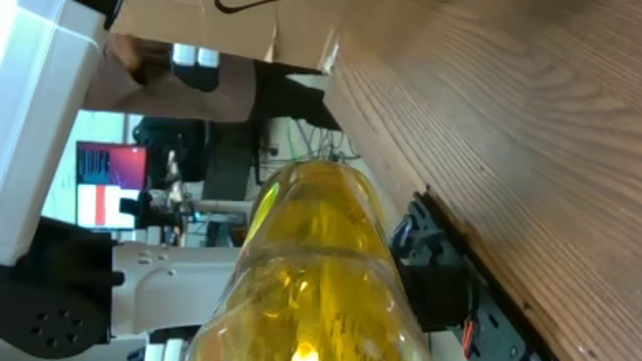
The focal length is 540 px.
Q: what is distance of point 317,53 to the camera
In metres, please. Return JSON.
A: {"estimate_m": 1.01}
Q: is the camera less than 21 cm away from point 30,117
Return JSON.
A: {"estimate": false}
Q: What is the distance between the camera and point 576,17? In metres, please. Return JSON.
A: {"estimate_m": 0.47}
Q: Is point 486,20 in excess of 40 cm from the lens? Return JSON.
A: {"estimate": true}
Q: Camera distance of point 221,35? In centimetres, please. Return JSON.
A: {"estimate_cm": 95}
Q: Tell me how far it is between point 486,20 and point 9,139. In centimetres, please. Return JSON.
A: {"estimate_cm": 48}
